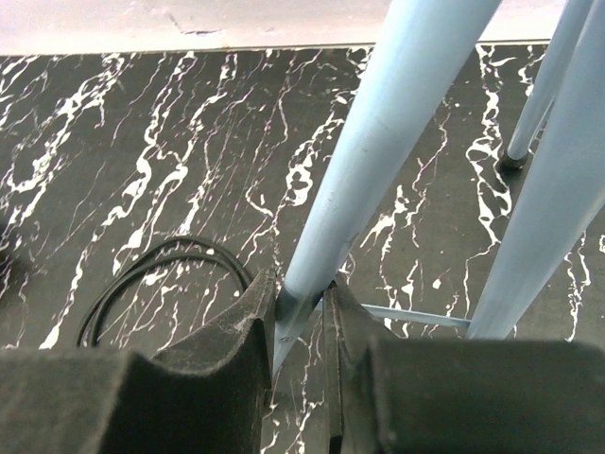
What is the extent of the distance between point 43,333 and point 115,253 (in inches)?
3.48

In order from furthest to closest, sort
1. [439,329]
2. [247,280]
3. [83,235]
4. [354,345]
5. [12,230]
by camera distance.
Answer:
[12,230] > [83,235] > [247,280] > [439,329] > [354,345]

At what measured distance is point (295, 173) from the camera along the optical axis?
377mm

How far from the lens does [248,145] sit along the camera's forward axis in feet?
1.34

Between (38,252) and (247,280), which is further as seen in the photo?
(38,252)

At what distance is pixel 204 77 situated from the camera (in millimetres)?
477

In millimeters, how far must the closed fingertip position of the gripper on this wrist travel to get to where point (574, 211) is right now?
89

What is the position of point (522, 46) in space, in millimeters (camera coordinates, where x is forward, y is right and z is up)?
(384, 212, 174)

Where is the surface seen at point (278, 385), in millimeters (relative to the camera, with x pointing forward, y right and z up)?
(290, -17, -112)

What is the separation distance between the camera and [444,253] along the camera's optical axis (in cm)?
30.5

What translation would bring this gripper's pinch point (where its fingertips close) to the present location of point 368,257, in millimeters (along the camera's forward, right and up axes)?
(169, 52, -5)

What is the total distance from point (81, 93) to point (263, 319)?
53.2 centimetres

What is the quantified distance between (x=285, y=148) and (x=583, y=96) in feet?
1.10

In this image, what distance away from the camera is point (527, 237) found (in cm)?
10.9

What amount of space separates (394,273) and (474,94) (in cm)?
19.2

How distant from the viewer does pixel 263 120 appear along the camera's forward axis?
16.54 inches

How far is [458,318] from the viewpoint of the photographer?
0.28m

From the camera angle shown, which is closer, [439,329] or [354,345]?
[354,345]

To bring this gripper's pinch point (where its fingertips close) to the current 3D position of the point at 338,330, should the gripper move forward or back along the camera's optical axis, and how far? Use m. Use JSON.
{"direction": "back", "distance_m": 0.060}

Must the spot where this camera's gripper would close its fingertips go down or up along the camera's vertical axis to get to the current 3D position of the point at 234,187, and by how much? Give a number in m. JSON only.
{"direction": "up", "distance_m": 0.056}

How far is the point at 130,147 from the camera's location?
0.45m

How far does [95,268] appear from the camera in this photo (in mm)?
381

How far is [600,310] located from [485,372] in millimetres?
295

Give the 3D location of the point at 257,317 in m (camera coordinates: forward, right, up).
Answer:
(0.096, -0.010, -0.021)

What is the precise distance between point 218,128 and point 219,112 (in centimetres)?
2.3

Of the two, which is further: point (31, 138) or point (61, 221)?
point (31, 138)

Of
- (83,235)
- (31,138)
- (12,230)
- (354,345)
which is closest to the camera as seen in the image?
(354,345)
